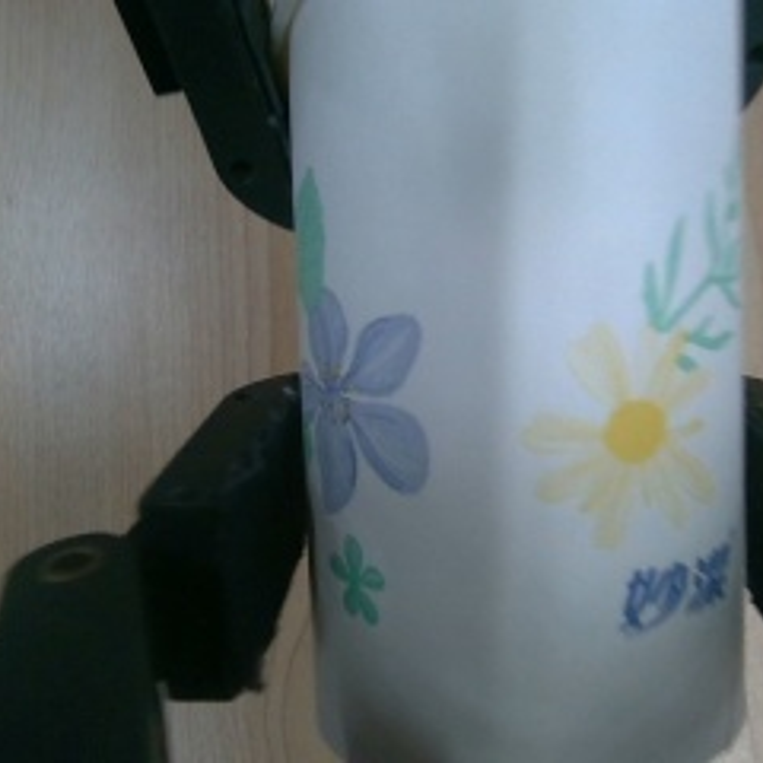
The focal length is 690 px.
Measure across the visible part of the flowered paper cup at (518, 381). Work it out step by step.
Actual size ≈ 4.2 cm
Edges: (302, 383), (738, 379)
Apparent size = √((738 − 302)² + (383 − 379)²) = 436 px
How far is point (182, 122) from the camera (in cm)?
16.8
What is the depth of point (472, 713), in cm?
6.4
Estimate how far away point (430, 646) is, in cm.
6.5
